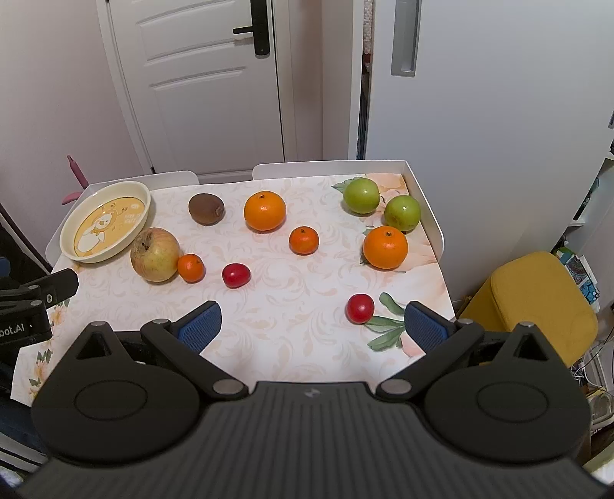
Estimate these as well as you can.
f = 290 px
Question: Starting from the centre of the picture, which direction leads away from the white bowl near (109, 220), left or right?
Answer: Right.

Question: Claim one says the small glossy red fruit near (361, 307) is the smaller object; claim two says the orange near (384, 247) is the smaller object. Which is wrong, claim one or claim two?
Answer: Claim two.

